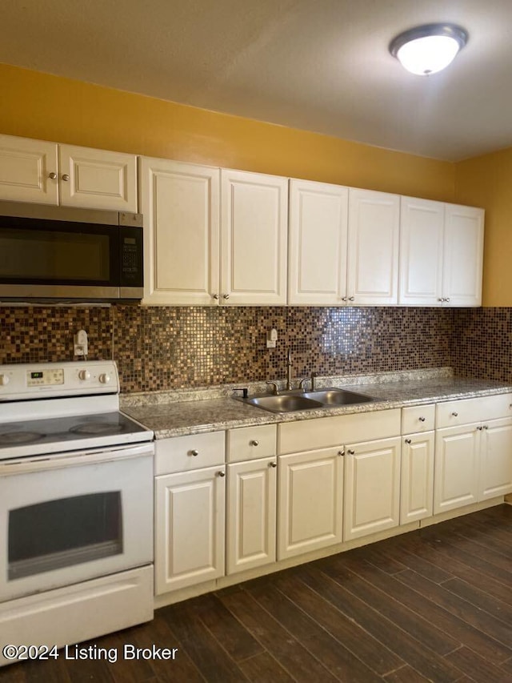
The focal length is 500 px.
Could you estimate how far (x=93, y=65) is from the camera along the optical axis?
2.37 metres

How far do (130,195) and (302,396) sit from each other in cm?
154

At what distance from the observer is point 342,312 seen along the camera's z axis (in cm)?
351

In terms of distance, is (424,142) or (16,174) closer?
(16,174)

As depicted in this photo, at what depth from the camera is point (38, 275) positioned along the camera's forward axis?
2.14 m

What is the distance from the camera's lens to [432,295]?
11.6 ft

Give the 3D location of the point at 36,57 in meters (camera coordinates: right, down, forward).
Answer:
(-1.01, -1.30, 2.30)

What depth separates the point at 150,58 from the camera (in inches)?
90.9

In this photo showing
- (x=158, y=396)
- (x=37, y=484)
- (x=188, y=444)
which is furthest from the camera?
(x=158, y=396)

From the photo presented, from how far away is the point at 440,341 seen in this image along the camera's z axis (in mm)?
4039

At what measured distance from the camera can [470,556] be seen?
288 centimetres

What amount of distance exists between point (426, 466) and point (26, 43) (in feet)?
10.1

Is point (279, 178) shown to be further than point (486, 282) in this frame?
No

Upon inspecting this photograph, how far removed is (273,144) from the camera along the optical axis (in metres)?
3.14

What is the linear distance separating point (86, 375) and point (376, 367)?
209cm

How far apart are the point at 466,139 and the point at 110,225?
2.54 meters

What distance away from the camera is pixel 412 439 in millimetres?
3055

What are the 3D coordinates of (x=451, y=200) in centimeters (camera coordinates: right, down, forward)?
(156, -113, 402)

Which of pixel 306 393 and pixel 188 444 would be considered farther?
pixel 306 393

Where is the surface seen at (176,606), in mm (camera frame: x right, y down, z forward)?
(-374, 1245, 2361)

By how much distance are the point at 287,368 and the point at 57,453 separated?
1.61 metres

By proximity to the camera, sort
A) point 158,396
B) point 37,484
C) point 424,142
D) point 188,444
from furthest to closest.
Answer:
point 424,142 > point 158,396 > point 188,444 > point 37,484

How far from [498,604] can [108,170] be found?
2.77 m
